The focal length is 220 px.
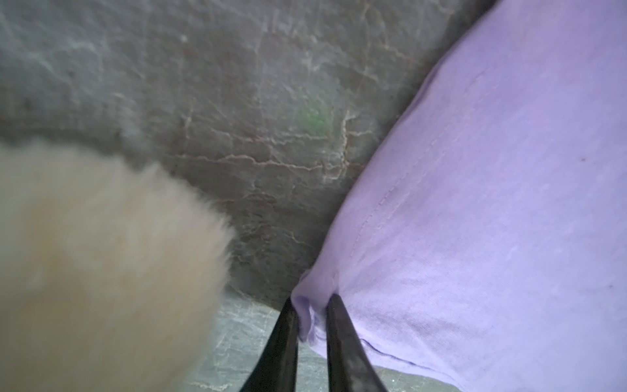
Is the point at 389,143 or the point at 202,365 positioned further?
the point at 202,365

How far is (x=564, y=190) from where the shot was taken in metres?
0.088

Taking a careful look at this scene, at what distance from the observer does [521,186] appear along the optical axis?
85mm

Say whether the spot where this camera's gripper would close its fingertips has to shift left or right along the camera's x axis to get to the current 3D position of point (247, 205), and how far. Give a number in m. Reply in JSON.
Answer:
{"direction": "left", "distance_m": 0.022}

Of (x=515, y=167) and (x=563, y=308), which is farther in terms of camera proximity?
(x=563, y=308)

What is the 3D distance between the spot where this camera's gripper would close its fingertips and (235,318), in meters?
0.032

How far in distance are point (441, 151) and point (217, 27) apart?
7.8 centimetres

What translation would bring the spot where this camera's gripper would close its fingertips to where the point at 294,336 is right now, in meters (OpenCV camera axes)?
(-0.005, -0.006, -0.023)

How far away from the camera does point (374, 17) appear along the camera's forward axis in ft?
0.206

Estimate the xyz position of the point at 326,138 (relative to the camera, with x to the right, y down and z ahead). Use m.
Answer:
(0.004, -0.015, 0.073)

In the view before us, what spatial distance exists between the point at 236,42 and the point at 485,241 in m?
0.115

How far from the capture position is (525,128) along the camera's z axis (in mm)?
77

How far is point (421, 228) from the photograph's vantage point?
0.088 meters

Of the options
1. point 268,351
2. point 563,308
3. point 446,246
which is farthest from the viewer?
point 563,308

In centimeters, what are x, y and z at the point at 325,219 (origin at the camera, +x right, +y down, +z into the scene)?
(0.5, 1.1, 8.3)

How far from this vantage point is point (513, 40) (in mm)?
67

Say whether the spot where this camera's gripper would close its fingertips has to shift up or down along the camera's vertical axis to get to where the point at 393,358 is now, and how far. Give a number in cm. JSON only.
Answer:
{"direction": "down", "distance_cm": 3.1}

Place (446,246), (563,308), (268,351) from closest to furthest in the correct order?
(268,351) → (446,246) → (563,308)

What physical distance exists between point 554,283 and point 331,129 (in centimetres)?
13.3

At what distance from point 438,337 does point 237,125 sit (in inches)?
5.13

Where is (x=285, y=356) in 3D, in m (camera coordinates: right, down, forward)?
(-0.008, 0.045, 0.063)

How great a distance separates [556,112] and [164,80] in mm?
127

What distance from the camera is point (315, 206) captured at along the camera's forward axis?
0.264ft

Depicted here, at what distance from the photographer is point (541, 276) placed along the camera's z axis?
10.4cm

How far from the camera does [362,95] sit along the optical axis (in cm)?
7.0
